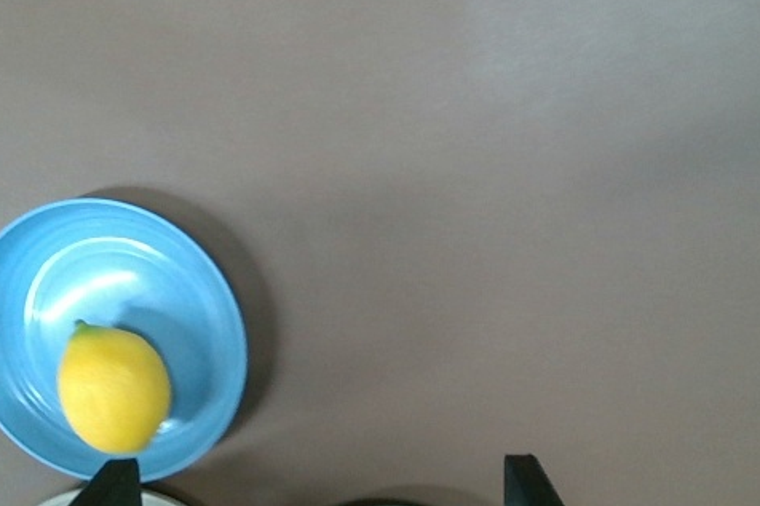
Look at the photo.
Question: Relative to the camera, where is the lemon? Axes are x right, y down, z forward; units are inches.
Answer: (-6.1, 3.6, 14.9)

